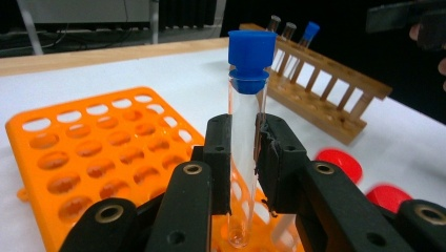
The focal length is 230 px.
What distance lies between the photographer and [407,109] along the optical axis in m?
0.45

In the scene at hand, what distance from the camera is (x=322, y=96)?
1.230 feet

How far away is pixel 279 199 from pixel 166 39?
90.77 inches

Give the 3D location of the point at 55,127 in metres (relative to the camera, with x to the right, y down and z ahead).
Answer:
(-0.132, 0.001, 0.178)

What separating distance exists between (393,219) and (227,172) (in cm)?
4.9

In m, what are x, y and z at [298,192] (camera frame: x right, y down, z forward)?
(0.026, 0.023, 0.078)

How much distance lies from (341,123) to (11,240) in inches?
14.72

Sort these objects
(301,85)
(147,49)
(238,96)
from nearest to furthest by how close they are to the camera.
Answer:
(238,96) → (301,85) → (147,49)

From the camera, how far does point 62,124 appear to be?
0.18 meters

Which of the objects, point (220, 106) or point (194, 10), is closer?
point (220, 106)

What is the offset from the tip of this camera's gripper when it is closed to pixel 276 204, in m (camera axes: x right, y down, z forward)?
(0.009, 0.020, -0.032)

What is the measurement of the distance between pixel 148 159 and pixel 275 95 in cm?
26.1

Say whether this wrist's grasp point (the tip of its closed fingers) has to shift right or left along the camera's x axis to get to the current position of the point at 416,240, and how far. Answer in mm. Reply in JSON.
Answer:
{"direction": "right", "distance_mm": 36}

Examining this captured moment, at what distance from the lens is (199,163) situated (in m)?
0.07

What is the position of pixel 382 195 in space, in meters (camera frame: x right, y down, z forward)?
(0.063, 0.028, 0.090)

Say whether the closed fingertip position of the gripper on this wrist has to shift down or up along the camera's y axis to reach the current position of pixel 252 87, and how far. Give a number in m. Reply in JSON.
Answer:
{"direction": "up", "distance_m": 0.020}

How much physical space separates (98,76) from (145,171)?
23.5cm

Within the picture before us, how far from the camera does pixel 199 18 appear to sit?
2492 mm

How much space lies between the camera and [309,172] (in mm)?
69

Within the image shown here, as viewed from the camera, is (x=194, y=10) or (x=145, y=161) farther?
(x=194, y=10)

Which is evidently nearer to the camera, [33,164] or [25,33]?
[33,164]

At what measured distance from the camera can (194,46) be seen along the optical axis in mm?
548

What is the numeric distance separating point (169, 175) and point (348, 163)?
4.53 inches

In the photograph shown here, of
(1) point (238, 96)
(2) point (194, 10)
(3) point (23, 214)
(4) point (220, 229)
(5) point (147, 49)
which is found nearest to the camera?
(1) point (238, 96)

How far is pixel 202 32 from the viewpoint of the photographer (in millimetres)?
2513

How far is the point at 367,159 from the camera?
30.6 cm

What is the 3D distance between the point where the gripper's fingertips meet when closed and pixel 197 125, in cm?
18.2
